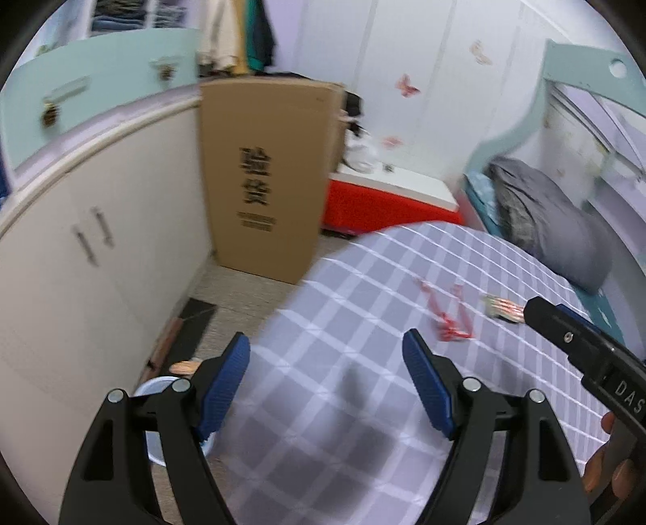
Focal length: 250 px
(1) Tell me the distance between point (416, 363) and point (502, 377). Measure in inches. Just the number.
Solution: 6.4
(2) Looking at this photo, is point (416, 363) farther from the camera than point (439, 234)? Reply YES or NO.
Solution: NO
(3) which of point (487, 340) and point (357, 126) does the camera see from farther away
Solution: point (357, 126)
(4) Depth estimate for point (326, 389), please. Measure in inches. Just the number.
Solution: 6.2
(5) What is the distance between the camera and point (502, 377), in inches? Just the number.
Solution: 6.8
